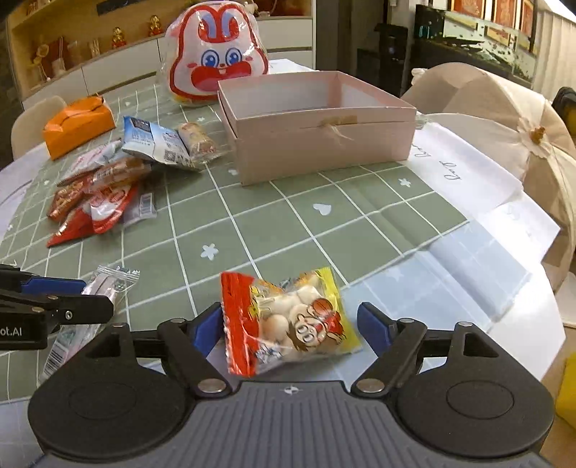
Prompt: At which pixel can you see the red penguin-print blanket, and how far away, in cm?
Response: This photo doesn't show any red penguin-print blanket.

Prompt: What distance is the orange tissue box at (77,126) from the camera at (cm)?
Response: 35.7 cm.

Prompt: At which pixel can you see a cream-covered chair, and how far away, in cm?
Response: (504,108), 36.1 cm

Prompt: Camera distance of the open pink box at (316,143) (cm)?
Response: 24.2 cm.

